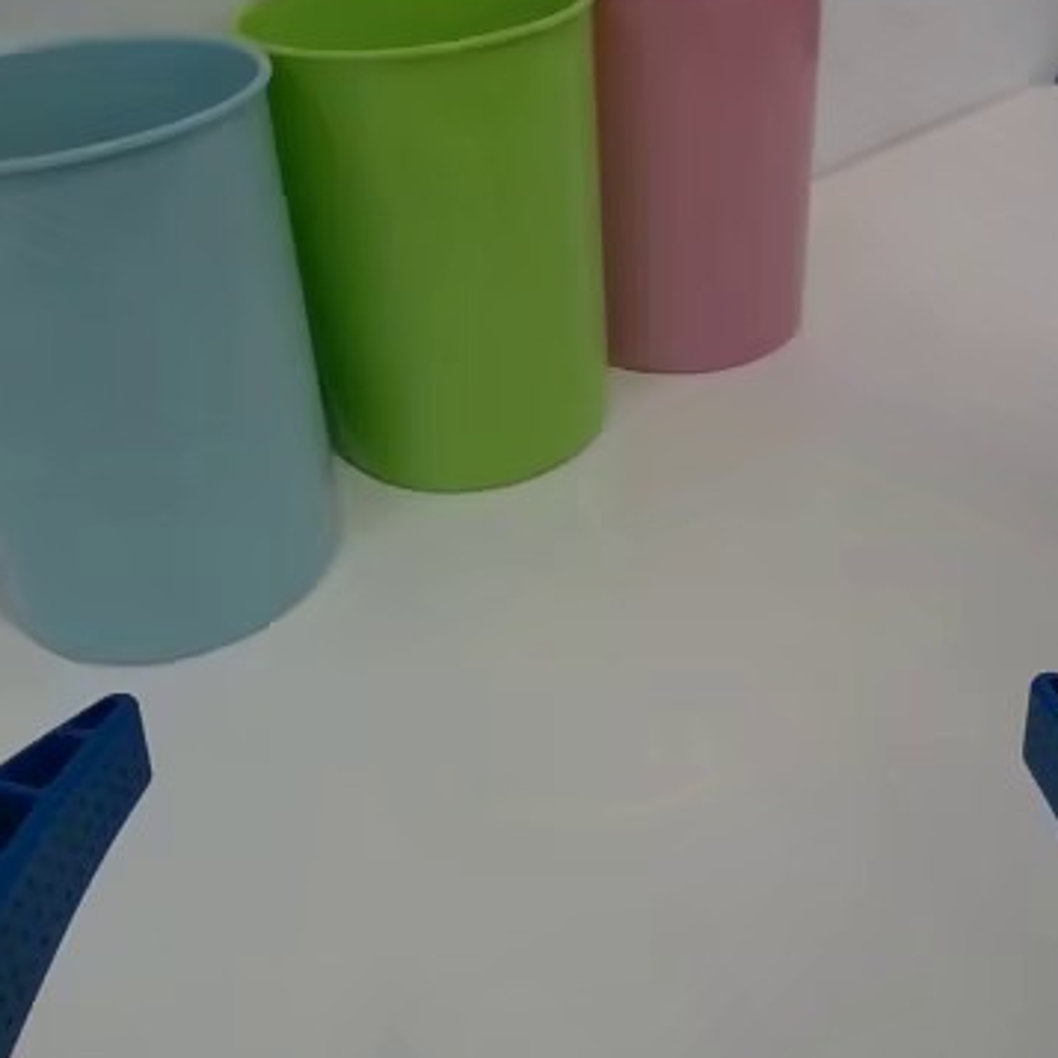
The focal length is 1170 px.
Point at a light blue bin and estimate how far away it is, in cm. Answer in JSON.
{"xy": [105, 309], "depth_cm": 40.5}
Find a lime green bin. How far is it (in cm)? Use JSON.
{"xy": [440, 170], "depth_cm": 48.5}
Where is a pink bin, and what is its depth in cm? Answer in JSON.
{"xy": [706, 60], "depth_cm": 56.5}
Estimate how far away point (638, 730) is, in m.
0.443
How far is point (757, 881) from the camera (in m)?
0.385
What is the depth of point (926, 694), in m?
0.450
